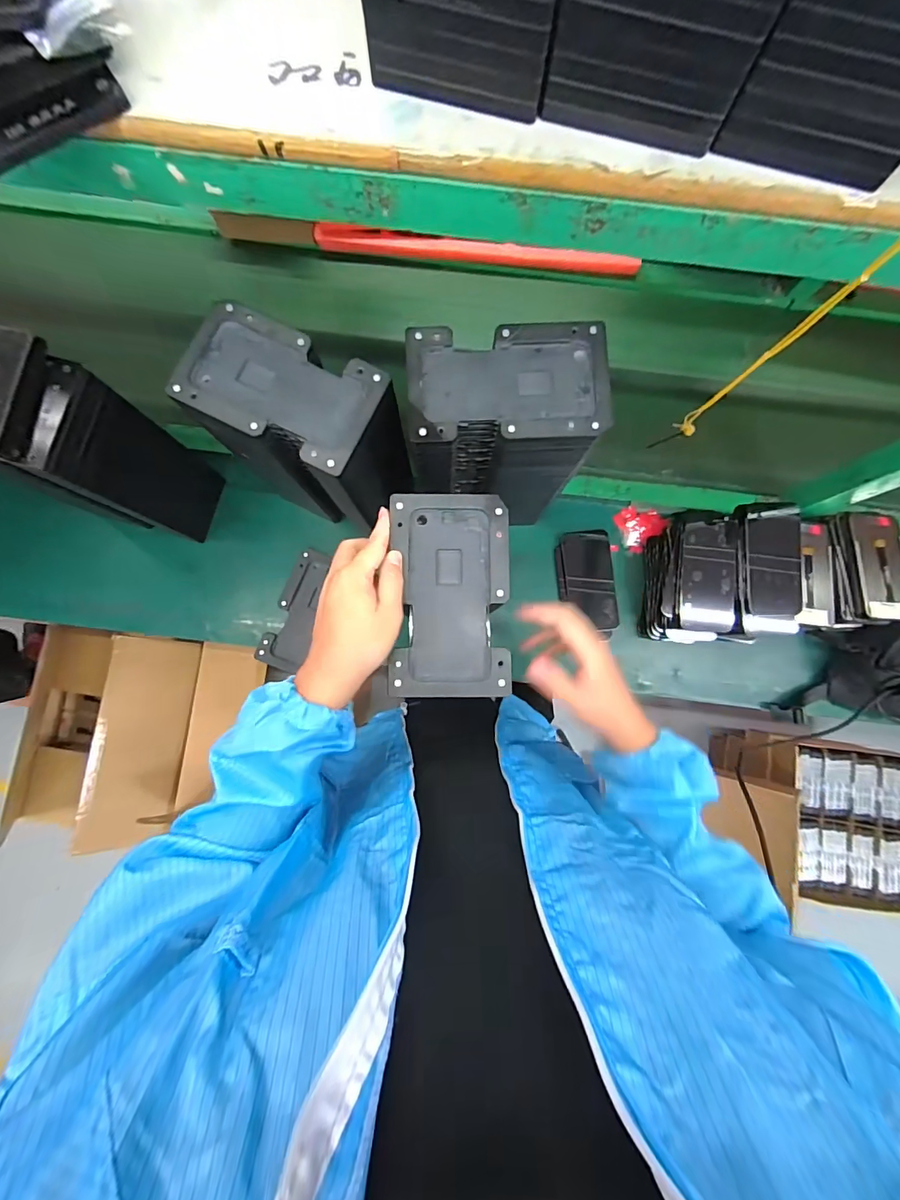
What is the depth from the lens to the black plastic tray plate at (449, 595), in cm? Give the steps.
Edges: (450, 494), (449, 697)
Real size parallel to the image plane ≈ 19.0 cm
Size in pixels = √((450 - 449)² + (697 - 494)²) = 203 px
Focal length ≈ 450 px
Depth = focal length · real size / size in pixels = 450 · 19.0 / 203 = 42.1 cm
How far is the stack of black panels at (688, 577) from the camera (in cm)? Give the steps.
Edges: (688, 511), (688, 644)
Real size parallel to the image plane ≈ 19.9 cm
Size in pixels = 644 - 511 = 133 px
Depth = focal length · real size / size in pixels = 450 · 19.9 / 133 = 67.3 cm
